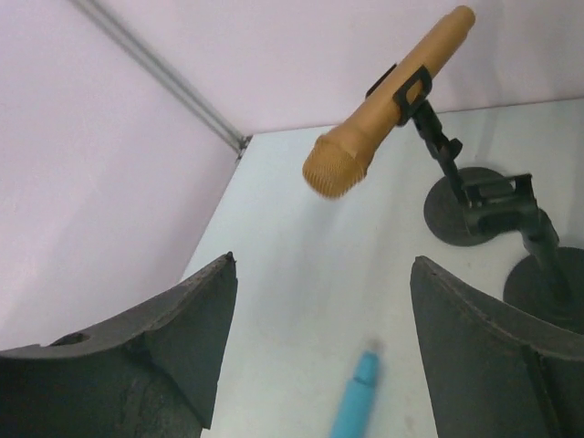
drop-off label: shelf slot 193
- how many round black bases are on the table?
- two
- Please estimate how far the point at [573, 71] lies from the point at [583, 306]. Give it in millimetres. No need to be exact.
- Approx. 291 millimetres
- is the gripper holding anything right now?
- No, there's nothing between the fingers.
- Need to know the nearer one: the point at [235, 16] or the tan microphone @ [385, 105].
- The tan microphone @ [385, 105]
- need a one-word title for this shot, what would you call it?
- Microphone
- How far is the spot @ [522, 219] away from the tan microphone @ [385, 105] (millimetres)? No need to be exact.
- Approx. 139 millimetres
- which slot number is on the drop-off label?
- The label says slot 193.
